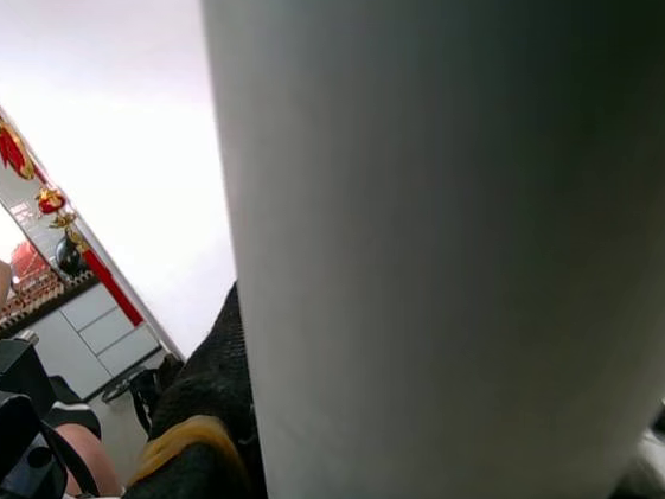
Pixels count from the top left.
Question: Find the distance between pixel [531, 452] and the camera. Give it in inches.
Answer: 2.4

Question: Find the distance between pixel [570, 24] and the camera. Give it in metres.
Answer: 0.041

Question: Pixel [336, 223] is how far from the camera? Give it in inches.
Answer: 2.1

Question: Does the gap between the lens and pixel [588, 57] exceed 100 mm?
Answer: No

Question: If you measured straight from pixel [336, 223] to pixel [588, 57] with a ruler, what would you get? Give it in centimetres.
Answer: 2.9

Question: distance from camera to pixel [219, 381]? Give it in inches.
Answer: 2.7

